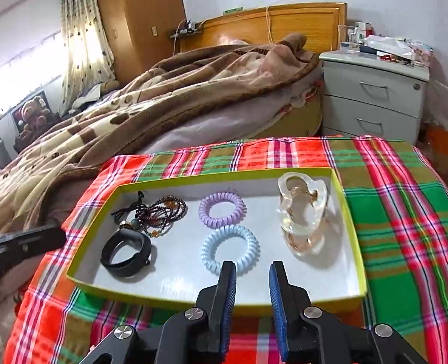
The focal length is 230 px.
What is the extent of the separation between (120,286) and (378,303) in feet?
0.79

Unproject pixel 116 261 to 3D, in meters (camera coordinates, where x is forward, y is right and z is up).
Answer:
(0.233, -0.125, -0.085)

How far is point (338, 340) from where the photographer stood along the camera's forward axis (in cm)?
5.3

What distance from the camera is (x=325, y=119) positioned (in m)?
0.85

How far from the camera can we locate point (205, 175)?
0.27 meters

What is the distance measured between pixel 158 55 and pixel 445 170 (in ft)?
7.06

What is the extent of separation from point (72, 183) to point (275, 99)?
23.95 inches

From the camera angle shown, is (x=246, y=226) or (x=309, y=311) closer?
(x=309, y=311)

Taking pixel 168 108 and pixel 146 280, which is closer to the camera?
pixel 146 280

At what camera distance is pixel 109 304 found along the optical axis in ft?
0.62

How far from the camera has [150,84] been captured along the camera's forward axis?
115.6 centimetres

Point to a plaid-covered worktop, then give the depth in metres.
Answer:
[422,221], 0.181 metres

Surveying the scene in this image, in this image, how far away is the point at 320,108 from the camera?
0.84 m

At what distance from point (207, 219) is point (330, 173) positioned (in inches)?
5.58

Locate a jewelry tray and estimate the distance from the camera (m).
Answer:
(350, 229), 0.170 m

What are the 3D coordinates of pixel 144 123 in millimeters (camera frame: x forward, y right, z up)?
(567, -207, 154)

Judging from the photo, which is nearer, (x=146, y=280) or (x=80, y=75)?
(x=146, y=280)

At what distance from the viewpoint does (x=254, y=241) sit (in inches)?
8.19

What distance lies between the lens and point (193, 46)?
173.6 centimetres
